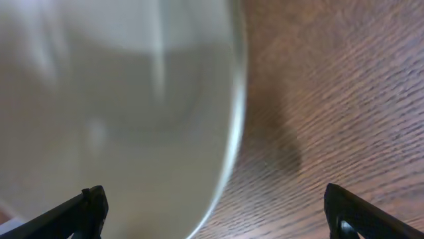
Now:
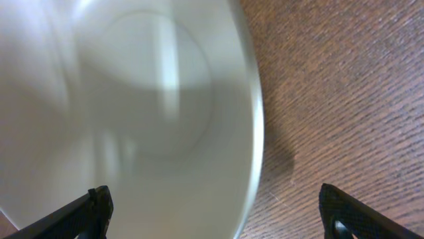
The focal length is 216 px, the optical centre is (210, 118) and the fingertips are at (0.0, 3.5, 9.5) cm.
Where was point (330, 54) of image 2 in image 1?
[328, 2]
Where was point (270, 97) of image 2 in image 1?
[261, 57]
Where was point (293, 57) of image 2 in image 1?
[288, 8]
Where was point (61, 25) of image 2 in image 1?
out of view
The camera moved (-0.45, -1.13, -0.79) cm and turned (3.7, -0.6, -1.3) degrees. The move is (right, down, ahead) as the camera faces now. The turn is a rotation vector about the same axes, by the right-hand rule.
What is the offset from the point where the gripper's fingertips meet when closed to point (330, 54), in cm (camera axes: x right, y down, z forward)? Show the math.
In image 1: (328, 2)
Lens distortion: small
With the camera's turn undone = (328, 2) rotated by (-3.7, 0.6, 1.3) degrees = (330, 21)
Shift in y = 21 - 54 = -33 px
Pixels from centre = 21 - 118 = -97 px
Depth = (focal length * move down - pixels from centre * move ahead) / shift = (216 * (-1.13) - (-97) * (-0.79)) / (-33) = (-244.08 - 76.63) / (-33) = -320.71 / (-33) = 9.7 cm
Right of the camera = (x - centre x) * depth / focal length = (330 - 210) * 9.7 / 216 = 5.4 cm
Down from the camera = (y - centre y) * depth / focal length = (54 - 118) * 9.7 / 216 = -2.9 cm
Offset = (right, down, depth) - fingertips = (5.4, -2.9, 9.7) - (0.0, 3.5, 9.5) = (5.4, -6.4, 0.2) cm
Between the fingers? no
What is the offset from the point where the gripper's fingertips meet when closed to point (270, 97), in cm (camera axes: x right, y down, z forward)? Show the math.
In image 1: (261, 57)
Lens distortion: small
With the camera's turn undone = (261, 57) rotated by (-3.7, 0.6, 1.3) degrees = (264, 73)
Shift in y = 73 - 97 = -24 px
Pixels from centre = 73 - 118 = -45 px
Depth = (focal length * move down - pixels from centre * move ahead) / shift = (216 * (-1.13) - (-45) * (-0.79)) / (-24) = (-244.08 - 35.55) / (-24) = -279.63 / (-24) = 11.7 cm
Right of the camera = (x - centre x) * depth / focal length = (270 - 210) * 11.7 / 216 = 3.2 cm
Down from the camera = (y - centre y) * depth / focal length = (97 - 118) * 11.7 / 216 = -1.1 cm
Offset = (right, down, depth) - fingertips = (3.2, -1.1, 11.7) - (0.0, 3.5, 9.5) = (3.2, -4.6, 2.2) cm
Between the fingers? no
